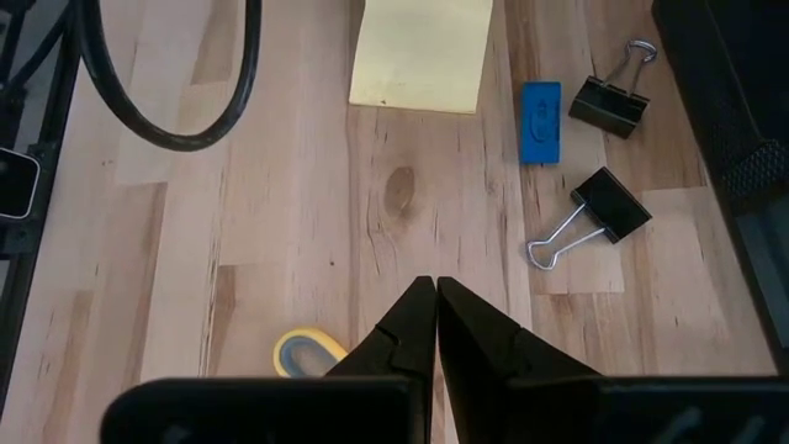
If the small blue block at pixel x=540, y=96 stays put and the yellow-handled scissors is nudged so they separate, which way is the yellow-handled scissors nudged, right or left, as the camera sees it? left
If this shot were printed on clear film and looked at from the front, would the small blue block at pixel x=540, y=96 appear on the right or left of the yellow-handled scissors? right
